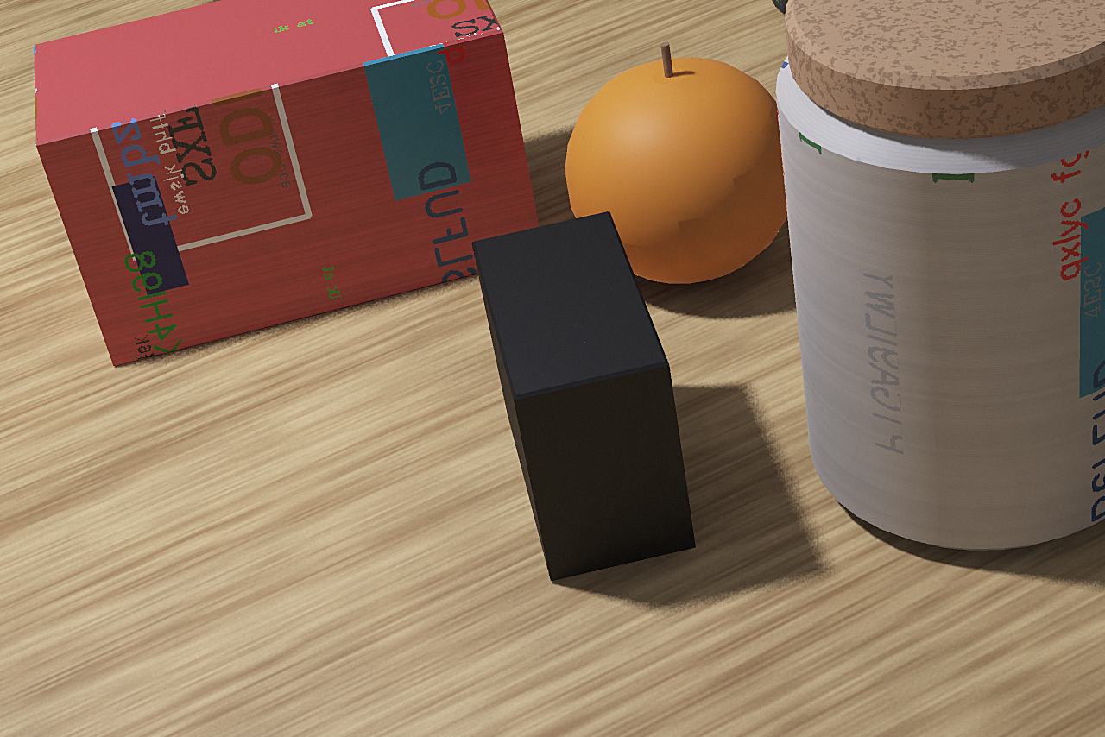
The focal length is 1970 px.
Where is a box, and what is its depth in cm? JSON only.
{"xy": [277, 160], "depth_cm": 57.7}
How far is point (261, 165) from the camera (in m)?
0.576
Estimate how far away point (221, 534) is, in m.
0.531
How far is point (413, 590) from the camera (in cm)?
50.1
